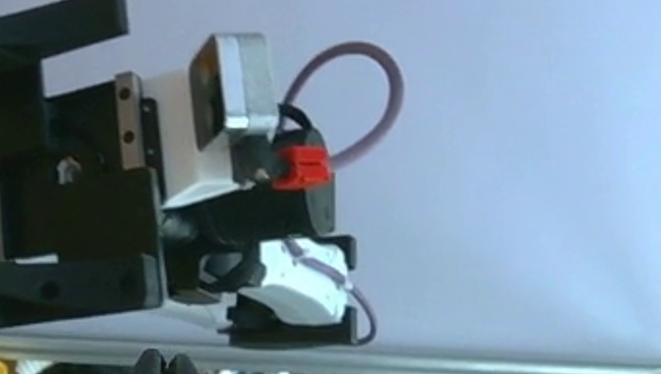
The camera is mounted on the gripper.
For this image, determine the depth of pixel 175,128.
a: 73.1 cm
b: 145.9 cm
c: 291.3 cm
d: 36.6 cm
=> d: 36.6 cm
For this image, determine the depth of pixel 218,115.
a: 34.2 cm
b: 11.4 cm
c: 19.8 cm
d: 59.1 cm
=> a: 34.2 cm
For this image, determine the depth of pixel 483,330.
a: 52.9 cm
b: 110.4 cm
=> b: 110.4 cm
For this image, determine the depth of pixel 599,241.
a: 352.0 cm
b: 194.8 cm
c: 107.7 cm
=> c: 107.7 cm
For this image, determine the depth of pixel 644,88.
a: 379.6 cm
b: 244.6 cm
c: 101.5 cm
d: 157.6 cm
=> c: 101.5 cm
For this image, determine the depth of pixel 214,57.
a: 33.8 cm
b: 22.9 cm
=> a: 33.8 cm
